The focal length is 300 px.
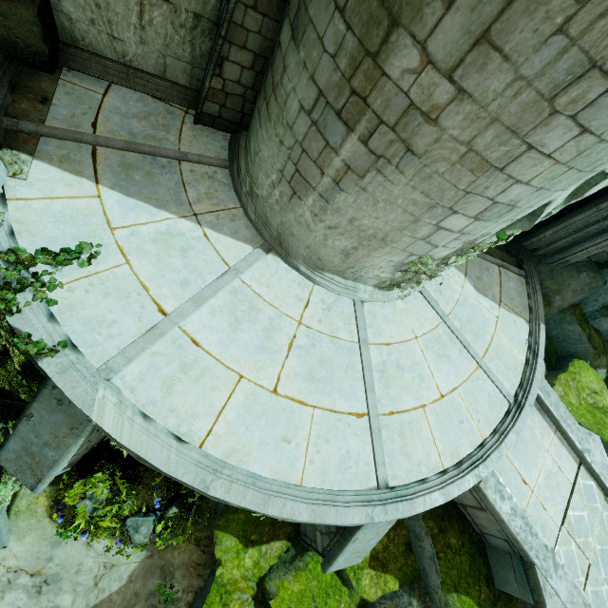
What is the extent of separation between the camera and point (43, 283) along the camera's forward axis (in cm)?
416

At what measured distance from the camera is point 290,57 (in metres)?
4.46

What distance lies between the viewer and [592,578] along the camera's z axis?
6918 millimetres

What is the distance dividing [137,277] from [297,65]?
4067mm

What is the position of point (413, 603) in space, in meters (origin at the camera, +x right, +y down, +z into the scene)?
(2.46, 6.72, 6.82)

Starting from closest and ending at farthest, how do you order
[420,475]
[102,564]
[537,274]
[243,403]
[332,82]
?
[332,82] < [243,403] < [420,475] < [102,564] < [537,274]

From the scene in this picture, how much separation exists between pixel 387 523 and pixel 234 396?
3730mm

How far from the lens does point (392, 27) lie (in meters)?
3.20

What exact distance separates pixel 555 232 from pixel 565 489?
7439 mm

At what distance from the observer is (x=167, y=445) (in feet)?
14.1

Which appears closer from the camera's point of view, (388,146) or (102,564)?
(388,146)

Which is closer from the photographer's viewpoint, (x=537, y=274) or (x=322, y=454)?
(x=322, y=454)

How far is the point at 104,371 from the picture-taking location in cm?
436

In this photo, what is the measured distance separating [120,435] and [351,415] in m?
3.78

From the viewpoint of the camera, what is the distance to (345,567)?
250 inches

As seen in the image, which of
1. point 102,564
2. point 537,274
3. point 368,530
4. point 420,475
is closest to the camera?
point 368,530

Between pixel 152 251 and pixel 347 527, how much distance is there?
6093 millimetres

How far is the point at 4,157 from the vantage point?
4562 millimetres

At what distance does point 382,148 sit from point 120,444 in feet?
17.5

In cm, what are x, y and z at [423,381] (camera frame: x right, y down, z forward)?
(267, 174, 682)

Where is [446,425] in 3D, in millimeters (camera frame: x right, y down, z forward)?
(3134, 2655, 6664)

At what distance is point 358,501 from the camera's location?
518 cm

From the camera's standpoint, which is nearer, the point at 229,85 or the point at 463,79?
the point at 463,79
